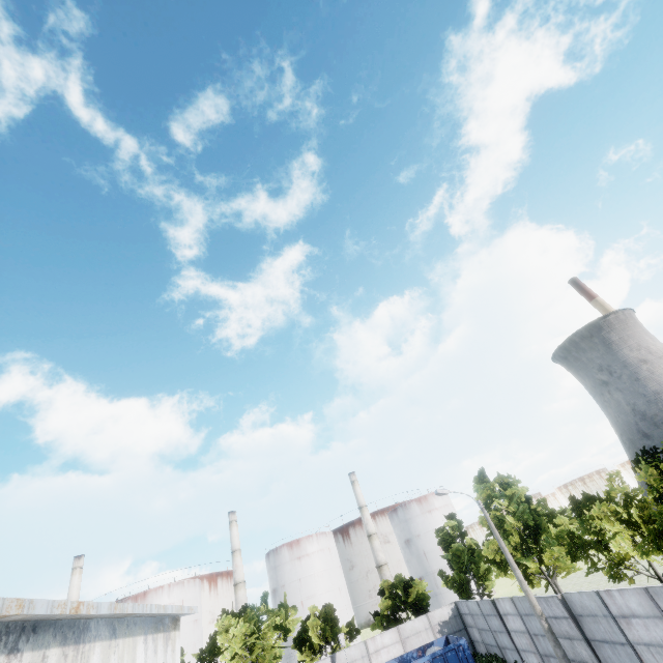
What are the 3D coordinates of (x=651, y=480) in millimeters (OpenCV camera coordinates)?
(15003, 6979, 15562)

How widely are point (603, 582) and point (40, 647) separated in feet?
167

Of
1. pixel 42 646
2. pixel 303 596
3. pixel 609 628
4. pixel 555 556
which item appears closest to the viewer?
pixel 42 646

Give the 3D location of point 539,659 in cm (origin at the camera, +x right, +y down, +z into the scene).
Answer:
(1271, 2006, 2028)

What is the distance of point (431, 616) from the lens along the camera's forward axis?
97.6ft

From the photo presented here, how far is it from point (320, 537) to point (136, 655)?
6001 cm

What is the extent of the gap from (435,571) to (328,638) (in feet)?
119

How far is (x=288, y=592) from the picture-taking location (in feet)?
178

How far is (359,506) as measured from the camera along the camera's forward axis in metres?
63.1

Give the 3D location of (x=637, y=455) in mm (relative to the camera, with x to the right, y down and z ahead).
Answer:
(15078, 6098, 16328)

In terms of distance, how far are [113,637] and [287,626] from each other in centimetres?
3343

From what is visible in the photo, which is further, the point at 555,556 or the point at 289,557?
the point at 289,557

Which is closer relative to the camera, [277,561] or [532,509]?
[532,509]

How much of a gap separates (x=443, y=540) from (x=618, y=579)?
18.8 meters

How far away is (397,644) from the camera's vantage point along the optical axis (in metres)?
28.5

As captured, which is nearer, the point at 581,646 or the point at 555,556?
the point at 581,646

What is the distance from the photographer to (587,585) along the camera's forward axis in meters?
37.2

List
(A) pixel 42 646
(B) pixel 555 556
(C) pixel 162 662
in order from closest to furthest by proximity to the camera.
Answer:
(A) pixel 42 646, (C) pixel 162 662, (B) pixel 555 556

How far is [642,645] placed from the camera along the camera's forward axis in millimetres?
13531

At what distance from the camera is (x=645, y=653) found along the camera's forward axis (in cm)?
1347

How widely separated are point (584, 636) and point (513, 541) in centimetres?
599

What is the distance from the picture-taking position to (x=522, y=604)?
68.1 ft

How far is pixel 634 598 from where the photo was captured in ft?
44.2
